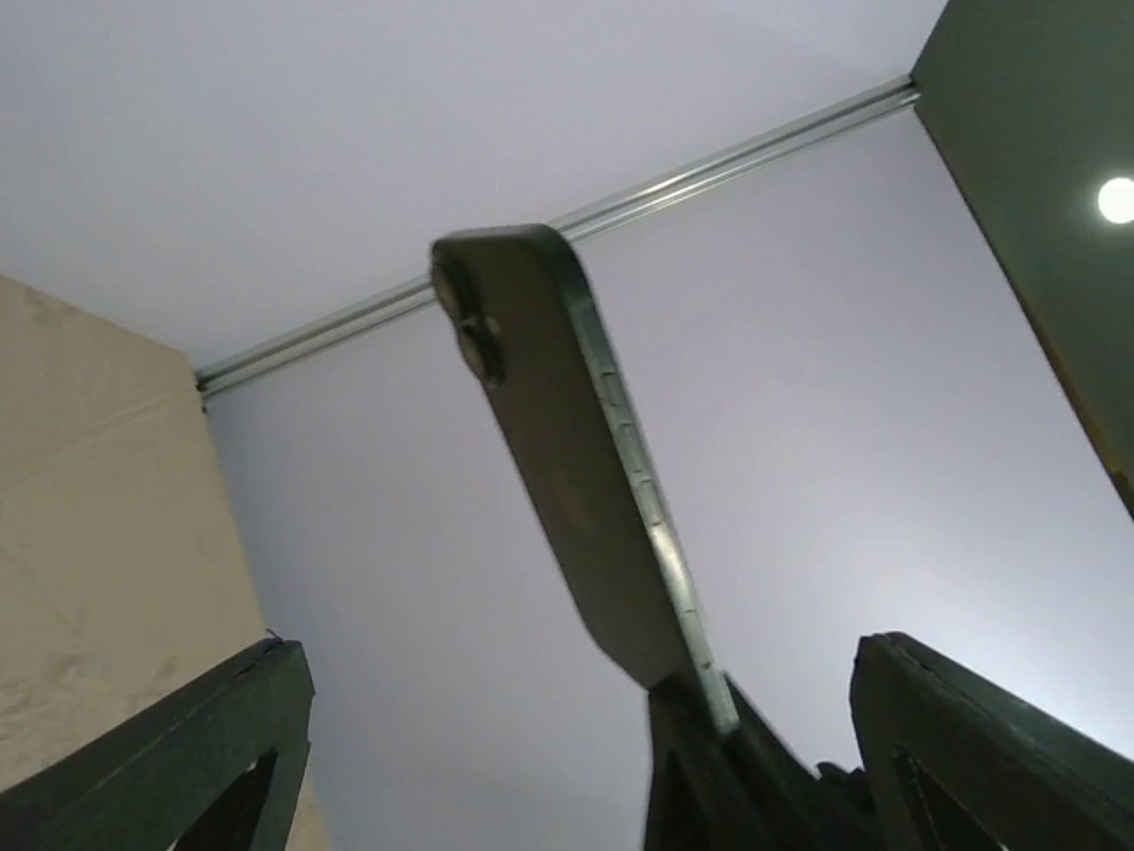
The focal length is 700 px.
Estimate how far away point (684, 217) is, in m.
0.855
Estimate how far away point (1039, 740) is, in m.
0.062
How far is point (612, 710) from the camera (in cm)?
77.0
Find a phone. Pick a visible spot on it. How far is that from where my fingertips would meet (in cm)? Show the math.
Where the fingertips would meet: at (579, 672), depth: about 9.5 cm
Phone: at (509, 284), depth: about 14.8 cm
Ahead = object depth - fingertip depth = 14.8 - 9.5 = 5.3 cm
Right of the fingertips: about -1.4 cm
Down from the fingertips: about -6.4 cm
Straight-line distance = sqrt(ahead^2 + right^2 + down^2) = sqrt(5.3^2 + (-1.4)^2 + (-6.4)^2) = 8.4 cm
